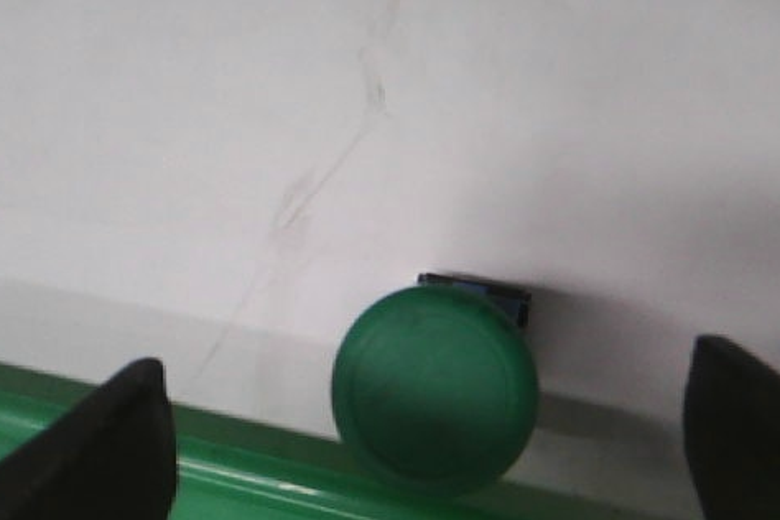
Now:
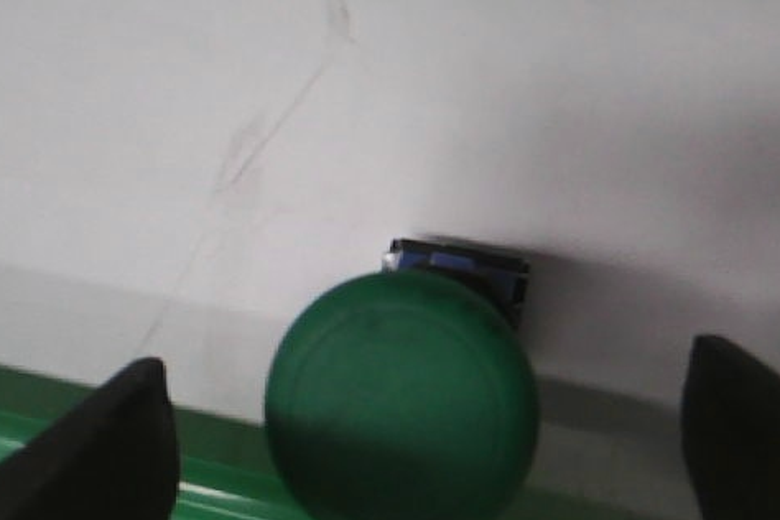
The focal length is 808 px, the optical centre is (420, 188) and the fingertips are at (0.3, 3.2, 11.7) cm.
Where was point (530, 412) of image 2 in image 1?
[532, 390]
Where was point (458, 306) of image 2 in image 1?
[478, 310]
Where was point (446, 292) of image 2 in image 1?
[470, 299]
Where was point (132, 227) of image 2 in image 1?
[198, 265]
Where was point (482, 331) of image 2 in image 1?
[497, 327]
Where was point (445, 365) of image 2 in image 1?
[468, 353]
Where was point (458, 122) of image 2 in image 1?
[473, 181]
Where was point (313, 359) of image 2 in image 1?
[369, 348]
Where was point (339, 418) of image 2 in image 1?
[389, 392]
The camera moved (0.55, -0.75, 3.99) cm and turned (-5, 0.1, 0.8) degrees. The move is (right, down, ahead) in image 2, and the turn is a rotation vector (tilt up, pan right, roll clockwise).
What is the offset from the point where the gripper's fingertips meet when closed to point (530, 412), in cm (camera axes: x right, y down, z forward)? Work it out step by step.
In image 1: (532, 390)
Lens distortion: small
Without the rotation = (532, 390) rotated by (5, -0.1, -0.8) degrees = (531, 315)
Parallax in y = 315 - 412 = -97 px
Pixels from centre = 315 - 188 = 127 px
Depth = (focal length × move down - pixels from centre × move ahead) / parallax = (808 × (-0.75) - 127 × 3.99) / (-97) = (-606 - 506.73) / (-97) = -1112.73 / (-97) = 11.5 cm
Right of the camera = (x - centre x) × depth / focal length = (530 - 420) × 11.5 / 808 = 1.6 cm
Down from the camera = (y - centre y) × depth / focal length = (412 - 188) × 11.5 / 808 = 3.2 cm
Offset = (right, down, depth) - fingertips = (1.6, 3.2, 11.5) - (0.3, 3.2, 11.7) = (1.3, 0.0, -0.2) cm
Would closing now pinch that exact spot? yes
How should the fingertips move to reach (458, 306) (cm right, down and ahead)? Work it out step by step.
In image 1: (478, 310)
Lens distortion: small
Without the rotation = (478, 310) rotated by (5, -0.1, -0.8) degrees = (477, 238)
Parallax in y = 238 - 306 = -68 px
Pixels from centre = 238 - 188 = 50 px
Depth = (focal length × move down - pixels from centre × move ahead) / parallax = (808 × (-0.75) - 50 × 3.99) / (-68) = (-606 - 199.5) / (-68) = -805.5 / (-68) = 11.8 cm
Right of the camera = (x - centre x) × depth / focal length = (458 - 420) × 11.8 / 808 = 0.6 cm
Down from the camera = (y - centre y) × depth / focal length = (306 - 188) × 11.8 / 808 = 1.7 cm
Offset = (right, down, depth) - fingertips = (0.6, 1.7, 11.8) - (0.3, 3.2, 11.7) = (0.3, -1.5, 0.1) cm
Would closing now pinch that exact spot? maybe
